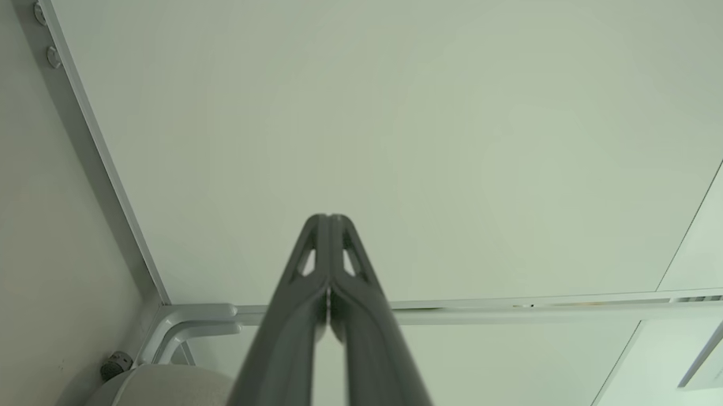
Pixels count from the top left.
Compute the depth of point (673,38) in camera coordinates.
Close to 59.4 centimetres.

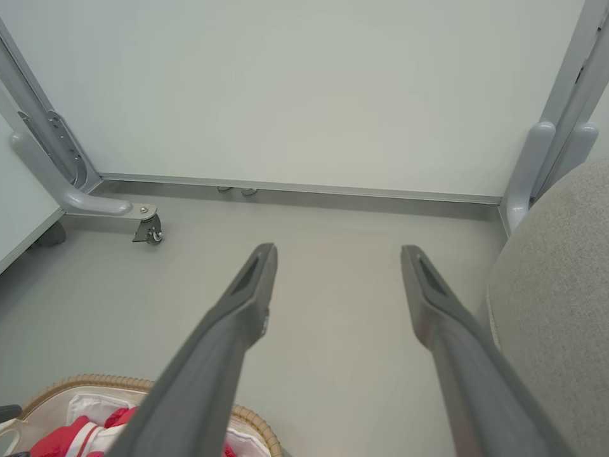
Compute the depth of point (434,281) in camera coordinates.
Close to 8.9 centimetres.

